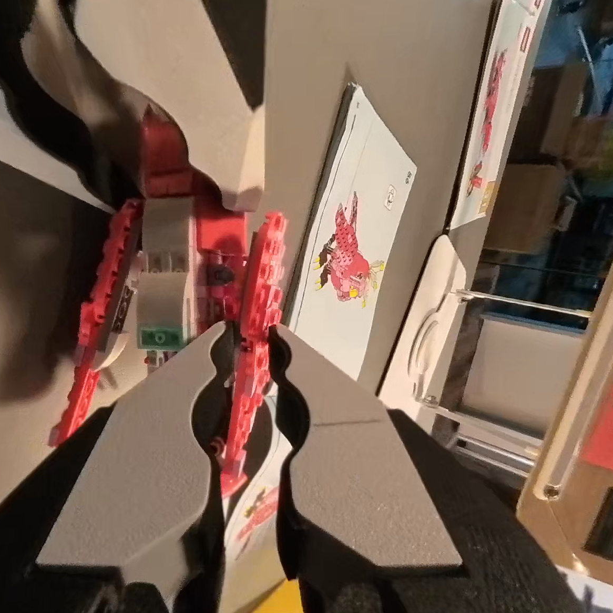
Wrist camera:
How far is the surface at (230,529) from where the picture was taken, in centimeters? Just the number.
27.7
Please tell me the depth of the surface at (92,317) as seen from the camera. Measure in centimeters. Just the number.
14.3
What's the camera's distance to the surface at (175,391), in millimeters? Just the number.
96
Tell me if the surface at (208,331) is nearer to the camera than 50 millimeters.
No
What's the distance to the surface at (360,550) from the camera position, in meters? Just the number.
0.063
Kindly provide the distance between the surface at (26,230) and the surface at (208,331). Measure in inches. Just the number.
3.0
